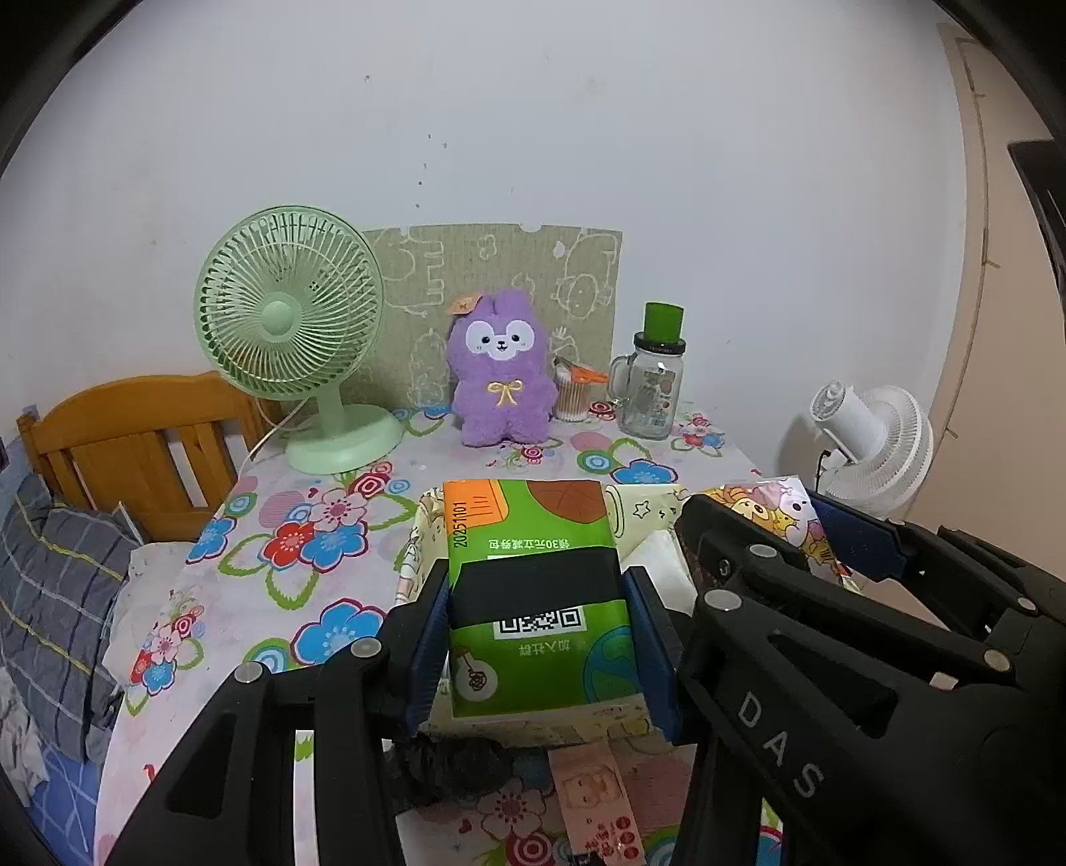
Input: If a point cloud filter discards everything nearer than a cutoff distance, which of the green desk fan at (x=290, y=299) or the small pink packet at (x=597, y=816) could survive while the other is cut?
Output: the green desk fan
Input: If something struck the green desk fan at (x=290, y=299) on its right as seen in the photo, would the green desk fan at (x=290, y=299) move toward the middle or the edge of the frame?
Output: the edge
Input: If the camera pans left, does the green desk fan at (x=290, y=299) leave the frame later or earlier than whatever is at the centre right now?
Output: later
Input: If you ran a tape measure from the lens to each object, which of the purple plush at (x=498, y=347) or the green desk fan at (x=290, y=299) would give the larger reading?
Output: the purple plush
